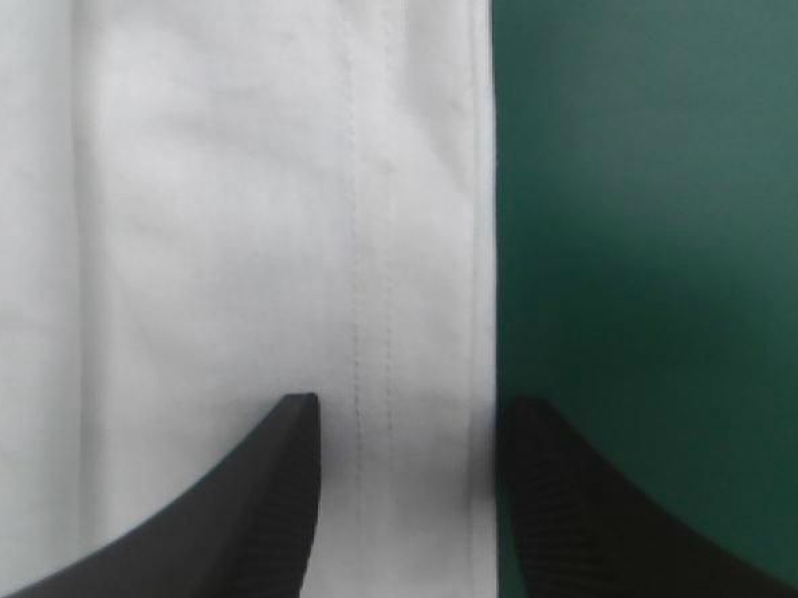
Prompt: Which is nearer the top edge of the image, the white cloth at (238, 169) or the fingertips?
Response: the white cloth at (238, 169)

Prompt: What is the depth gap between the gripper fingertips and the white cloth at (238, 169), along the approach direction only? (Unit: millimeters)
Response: about 7mm

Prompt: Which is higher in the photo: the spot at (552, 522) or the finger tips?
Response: the finger tips

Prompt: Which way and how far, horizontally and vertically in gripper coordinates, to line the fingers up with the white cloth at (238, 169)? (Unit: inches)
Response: 1.2in left; 2.0in up

